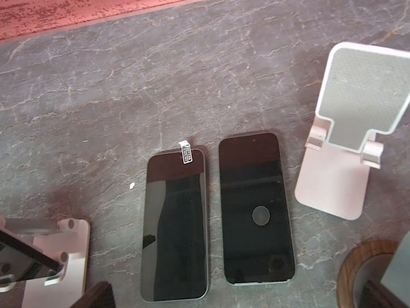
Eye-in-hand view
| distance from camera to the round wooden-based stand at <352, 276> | 0.230 meters |
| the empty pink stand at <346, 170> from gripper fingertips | 0.212 meters |
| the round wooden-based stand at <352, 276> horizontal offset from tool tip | 0.109 meters to the right |
